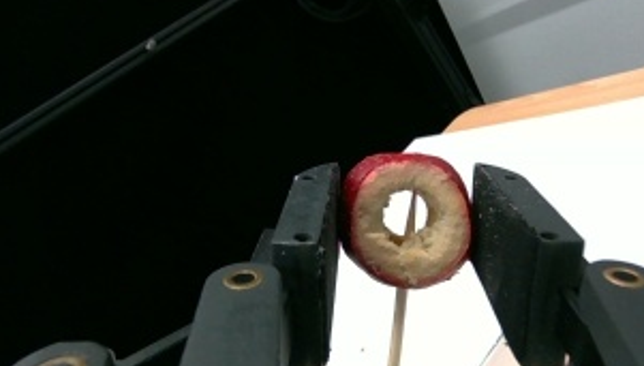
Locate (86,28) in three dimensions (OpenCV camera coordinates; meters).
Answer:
(-0.524, -0.347, 1.086)

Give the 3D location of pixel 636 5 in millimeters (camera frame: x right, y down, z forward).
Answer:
(908, -514, 1243)

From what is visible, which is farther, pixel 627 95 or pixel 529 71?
pixel 529 71

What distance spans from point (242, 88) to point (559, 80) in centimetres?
108.5

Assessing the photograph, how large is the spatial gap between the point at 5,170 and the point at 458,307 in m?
1.04

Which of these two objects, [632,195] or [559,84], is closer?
[632,195]

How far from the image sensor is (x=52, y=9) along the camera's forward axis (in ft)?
3.48

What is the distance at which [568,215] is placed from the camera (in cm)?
30.3

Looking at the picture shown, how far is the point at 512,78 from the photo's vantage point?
167.1 cm

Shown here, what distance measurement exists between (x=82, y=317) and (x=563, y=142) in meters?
1.08

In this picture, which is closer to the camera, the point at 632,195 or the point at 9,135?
the point at 632,195

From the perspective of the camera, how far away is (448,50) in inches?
57.21

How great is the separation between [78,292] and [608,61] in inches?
63.39

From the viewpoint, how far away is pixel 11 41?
1.03 metres

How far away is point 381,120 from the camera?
1.43m

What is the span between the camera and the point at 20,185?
1.04 m

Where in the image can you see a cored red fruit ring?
[409, 219]

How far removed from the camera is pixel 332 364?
344 mm
